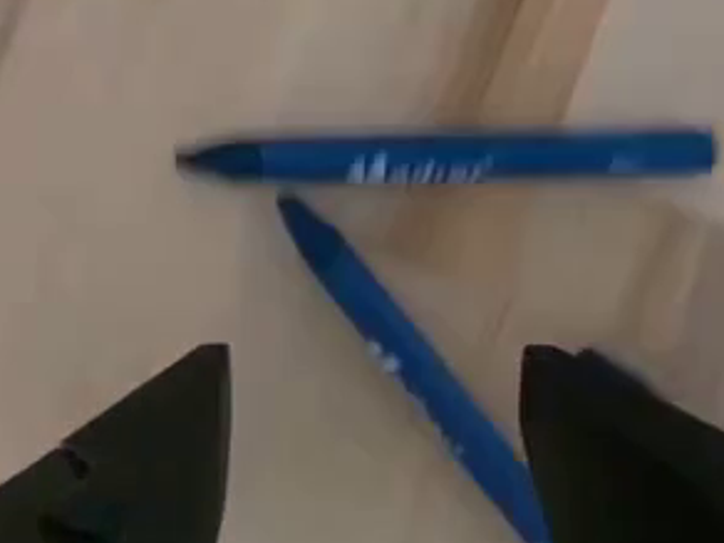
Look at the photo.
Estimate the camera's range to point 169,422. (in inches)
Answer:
3.1 inches
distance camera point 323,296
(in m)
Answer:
0.137 metres
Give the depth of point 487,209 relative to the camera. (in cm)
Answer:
13.9 centimetres
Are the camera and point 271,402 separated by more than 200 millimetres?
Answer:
no
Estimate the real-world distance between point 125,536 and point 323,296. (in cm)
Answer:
7.8 centimetres
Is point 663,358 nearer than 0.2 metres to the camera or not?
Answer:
yes
